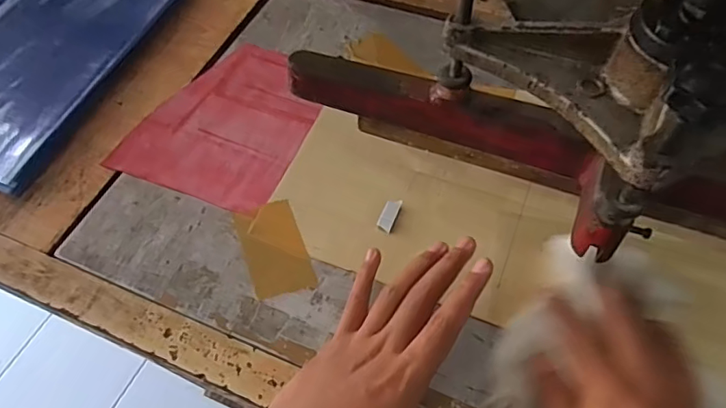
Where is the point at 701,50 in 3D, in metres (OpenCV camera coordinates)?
(0.166, -0.075, 0.268)

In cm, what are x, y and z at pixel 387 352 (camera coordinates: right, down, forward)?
(1.5, 9.2, 32.1)

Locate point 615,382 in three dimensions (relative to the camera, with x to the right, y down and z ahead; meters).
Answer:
(0.144, 0.102, 0.300)

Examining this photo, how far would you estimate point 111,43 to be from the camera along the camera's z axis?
1.736ft

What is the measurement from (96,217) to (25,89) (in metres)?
0.159

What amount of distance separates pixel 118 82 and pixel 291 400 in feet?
1.217

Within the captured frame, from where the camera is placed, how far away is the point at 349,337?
0.343m

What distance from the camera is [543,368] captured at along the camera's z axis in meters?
0.337

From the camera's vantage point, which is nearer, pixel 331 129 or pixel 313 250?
pixel 313 250

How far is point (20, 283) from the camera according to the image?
405 millimetres

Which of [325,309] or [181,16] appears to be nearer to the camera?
[325,309]

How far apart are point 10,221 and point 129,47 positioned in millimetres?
210

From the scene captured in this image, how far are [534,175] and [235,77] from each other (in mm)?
307

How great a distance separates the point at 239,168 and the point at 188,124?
0.075 m

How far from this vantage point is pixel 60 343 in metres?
1.318

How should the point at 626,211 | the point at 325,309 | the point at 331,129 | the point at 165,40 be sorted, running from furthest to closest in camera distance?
the point at 165,40 > the point at 331,129 > the point at 325,309 > the point at 626,211

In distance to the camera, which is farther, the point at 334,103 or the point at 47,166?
the point at 47,166

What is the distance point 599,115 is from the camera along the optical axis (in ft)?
0.968

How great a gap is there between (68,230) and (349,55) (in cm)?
31.5

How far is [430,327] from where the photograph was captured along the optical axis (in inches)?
12.55

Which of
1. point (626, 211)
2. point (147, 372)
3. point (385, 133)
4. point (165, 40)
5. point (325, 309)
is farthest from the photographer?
point (147, 372)

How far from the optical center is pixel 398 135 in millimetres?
426

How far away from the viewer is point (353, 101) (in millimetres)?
407
